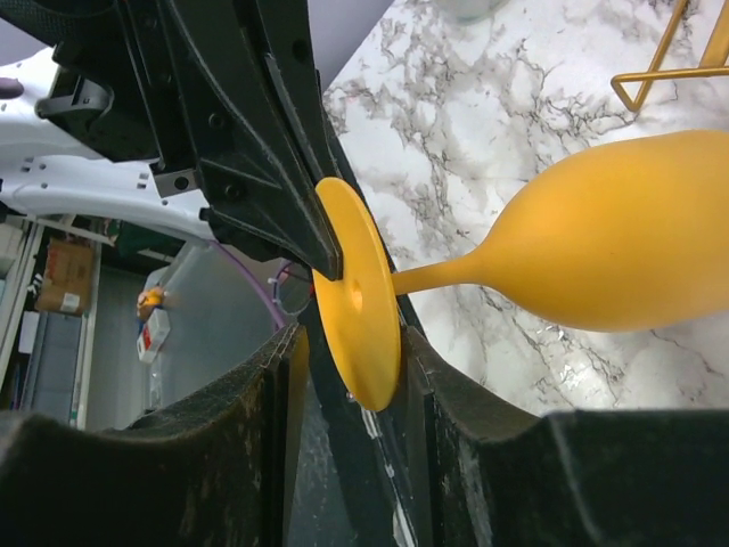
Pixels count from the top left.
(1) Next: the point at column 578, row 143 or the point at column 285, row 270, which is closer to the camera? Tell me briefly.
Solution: The closer one is the point at column 578, row 143.
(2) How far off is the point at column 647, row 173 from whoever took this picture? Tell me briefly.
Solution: It's roughly 147 millimetres from the lens.
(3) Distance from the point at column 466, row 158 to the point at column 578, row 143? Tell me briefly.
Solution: Just about 104 millimetres.
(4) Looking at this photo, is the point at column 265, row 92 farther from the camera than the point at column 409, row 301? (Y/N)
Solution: N
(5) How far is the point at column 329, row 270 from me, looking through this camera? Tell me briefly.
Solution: Around 149 millimetres.
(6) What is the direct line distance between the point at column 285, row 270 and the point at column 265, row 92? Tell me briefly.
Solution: Close to 443 millimetres.
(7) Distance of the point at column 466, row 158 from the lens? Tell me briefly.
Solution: Somewhere near 415 millimetres.
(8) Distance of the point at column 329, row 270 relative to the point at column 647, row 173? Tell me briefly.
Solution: Close to 111 millimetres.
